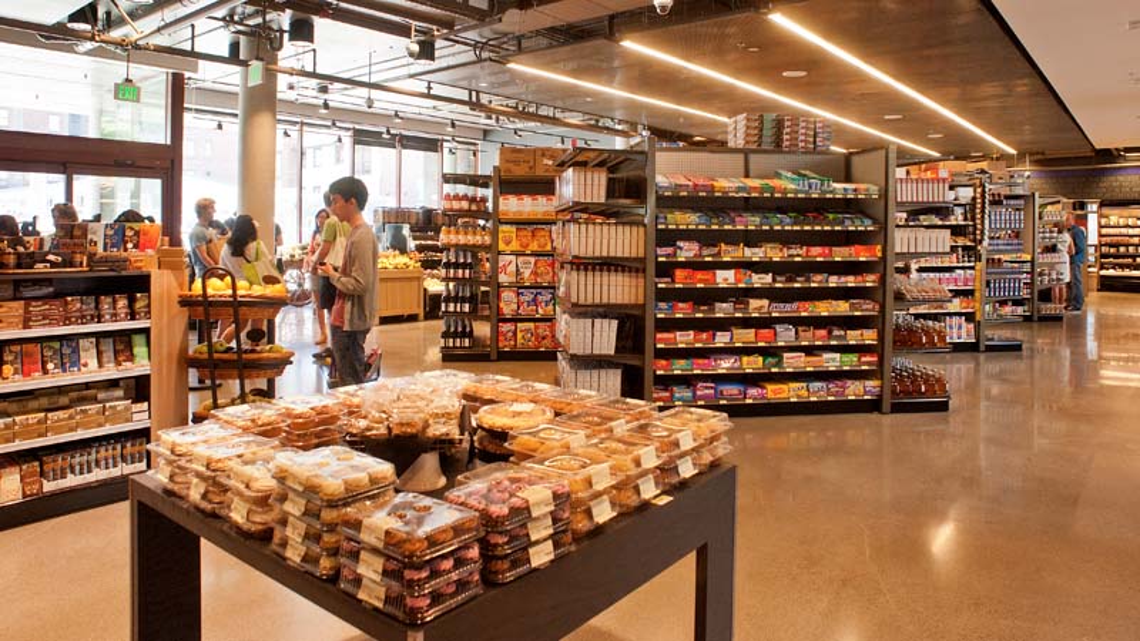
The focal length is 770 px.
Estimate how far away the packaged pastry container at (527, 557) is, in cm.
157.8
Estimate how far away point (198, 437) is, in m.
2.094
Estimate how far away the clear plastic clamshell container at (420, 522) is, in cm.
146.1
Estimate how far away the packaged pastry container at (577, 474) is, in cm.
181.3
